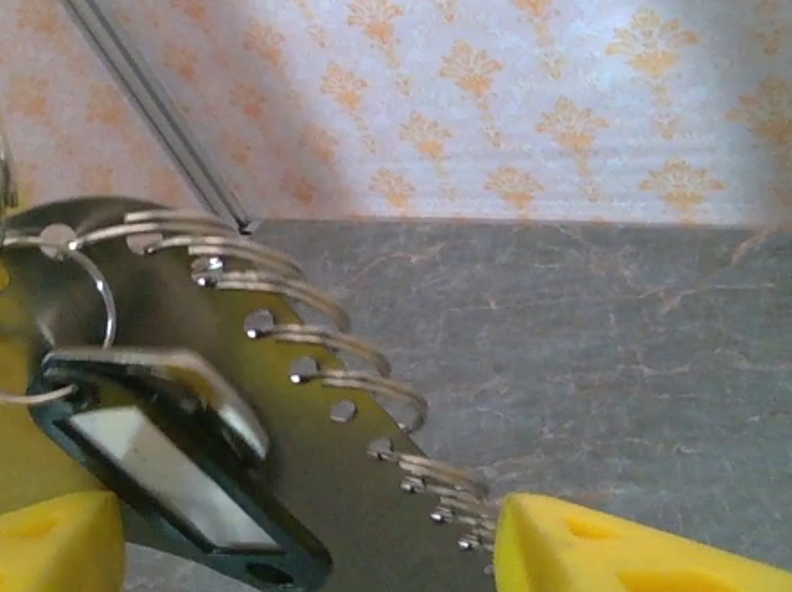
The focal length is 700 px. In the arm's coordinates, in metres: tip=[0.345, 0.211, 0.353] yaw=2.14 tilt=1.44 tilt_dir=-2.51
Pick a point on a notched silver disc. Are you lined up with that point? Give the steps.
Notched silver disc: at (175, 295)
Spot straight below the gripper: (311, 525)
Error right in the picture ≈ 0.001 m
Error up in the picture ≈ 0.009 m
Picture right, in the arm's axes = (cos(yaw), sin(yaw)) = (cos(2.14), sin(2.14)) = (-0.539, 0.842)
Picture up, in the arm's axes = (-sin(yaw), cos(yaw)) = (-0.842, -0.539)
Move = error right · picture right + error up · picture up = 0.001 · (-0.539, 0.842) + 0.009 · (-0.842, -0.539) = (-0.008, -0.004) m
Goal = tip + move = (0.345, 0.211) + (-0.008, -0.004) = (0.337, 0.207) m
Length of the move = √((-0.008)² + (-0.004)²) = 0.009 m
Lined up (within 0.02 m)? 0.009 < 0.02, so yes
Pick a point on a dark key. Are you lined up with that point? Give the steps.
Dark key: at (175, 463)
Spot straight below the gripper: (311, 525)
Error right in the picture ≈ -0.005 m
Error up in the picture ≈ -0.005 m, after correcting for the viewing angle (in raw pixels, the point is above the landing spot)
Picture right, in the arm's axes = (cos(yaw), sin(yaw)) = (cos(2.14), sin(2.14)) = (-0.539, 0.842)
Picture up, in the arm's axes = (-sin(yaw), cos(yaw)) = (-0.842, -0.539)
Move = error right · picture right + error up · picture up = -0.005 · (-0.539, 0.842) + (-0.005) · (-0.842, -0.539) = (0.007, -0.002) m
Goal = tip + move = (0.345, 0.211) + (0.007, -0.002) = (0.352, 0.209) m
Length of the move = √(0.007² + (-0.002)²) = 0.007 m
Lined up (within 0.02 m)? 0.007 < 0.02, so yes
